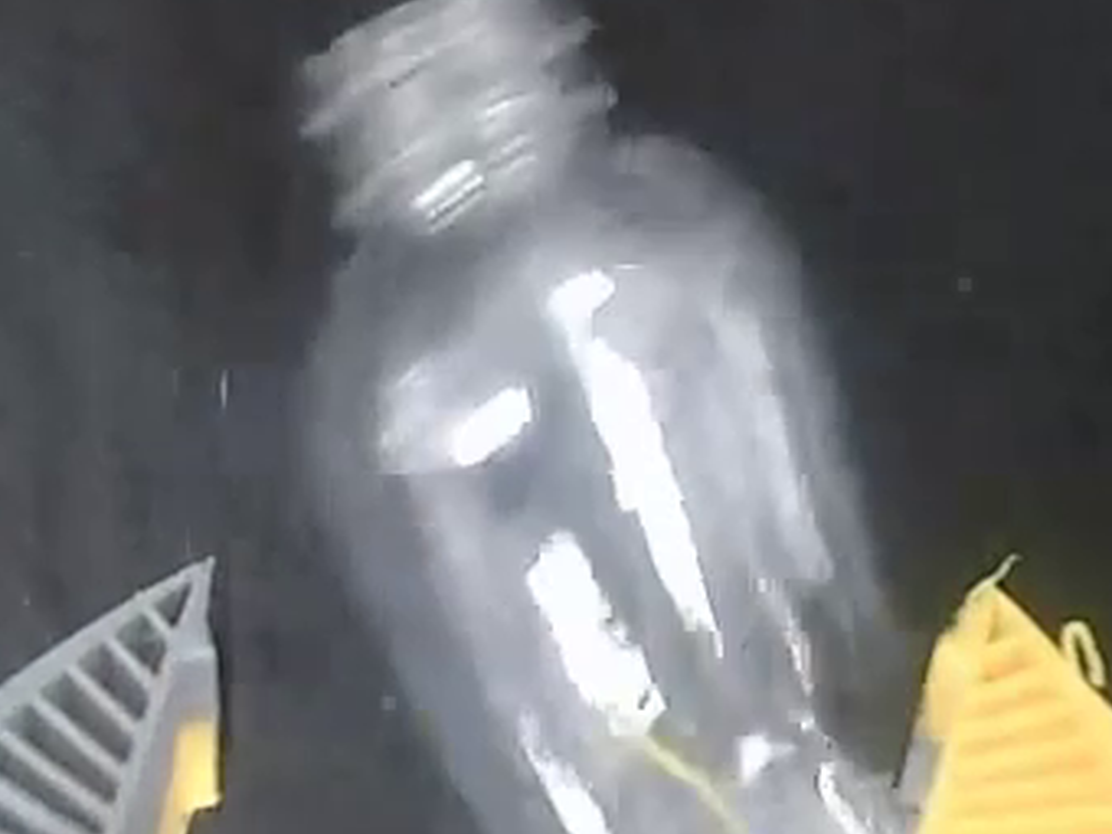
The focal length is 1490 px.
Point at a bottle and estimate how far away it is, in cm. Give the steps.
Location: (488, 331)
Opposite edges: (398, 665), (857, 512)
Apparent size = sqrt((857 - 398)^2 + (665 - 512)^2) = 484 px
Physical size: about 4.8 cm
Distance = focal length * physical size / apparent size = 1490 * 4.8 / 484 = 14.8 cm
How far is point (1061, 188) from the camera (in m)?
0.14
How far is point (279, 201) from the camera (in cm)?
13.8
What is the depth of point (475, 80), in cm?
13.4
